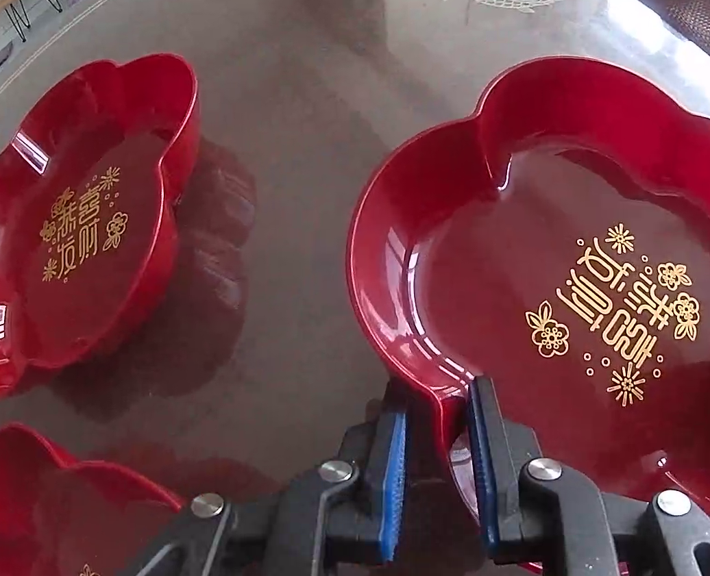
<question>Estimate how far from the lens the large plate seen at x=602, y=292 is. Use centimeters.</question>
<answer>13.3 cm.</answer>
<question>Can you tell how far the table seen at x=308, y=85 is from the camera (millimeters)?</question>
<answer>196 mm.</answer>
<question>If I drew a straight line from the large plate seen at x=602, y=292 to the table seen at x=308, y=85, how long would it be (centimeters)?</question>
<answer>16.7 cm.</answer>
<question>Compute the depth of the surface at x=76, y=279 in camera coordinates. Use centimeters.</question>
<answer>17.5 cm.</answer>
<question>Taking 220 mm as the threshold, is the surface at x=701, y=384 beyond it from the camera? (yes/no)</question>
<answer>No.</answer>
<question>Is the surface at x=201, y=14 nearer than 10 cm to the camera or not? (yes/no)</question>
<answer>No.</answer>
